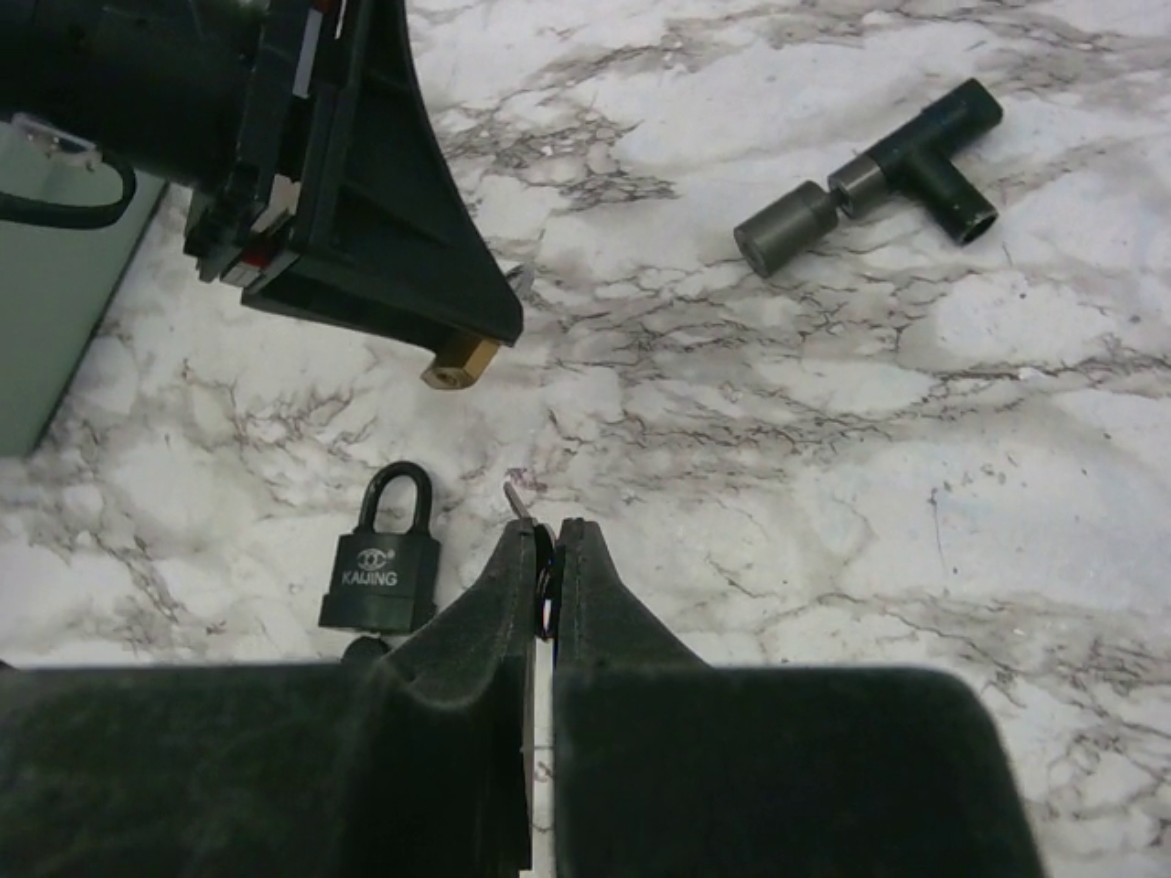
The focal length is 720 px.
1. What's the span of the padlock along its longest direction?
8.8 cm
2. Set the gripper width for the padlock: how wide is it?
5.2 cm
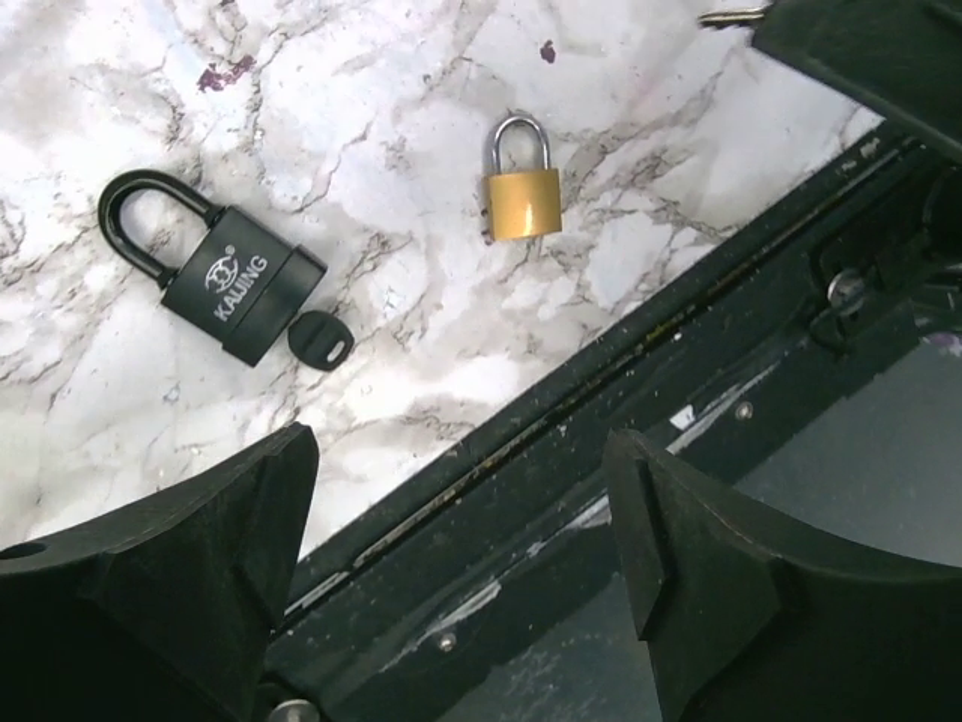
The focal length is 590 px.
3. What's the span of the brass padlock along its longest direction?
5.8 cm
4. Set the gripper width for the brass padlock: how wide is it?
3.4 cm
